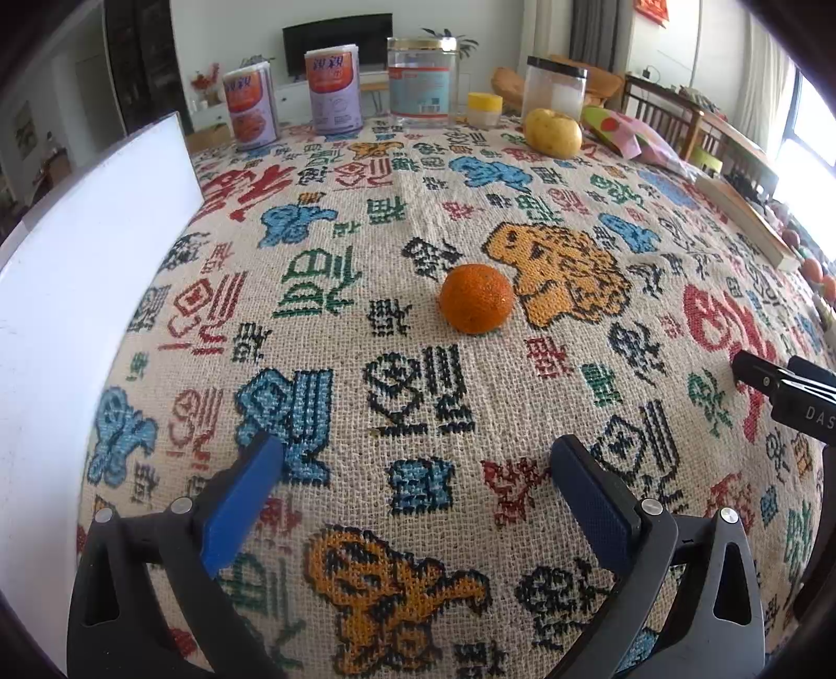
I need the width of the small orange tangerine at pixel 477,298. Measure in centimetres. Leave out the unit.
3.1
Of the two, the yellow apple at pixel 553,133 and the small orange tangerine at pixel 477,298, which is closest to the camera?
small orange tangerine
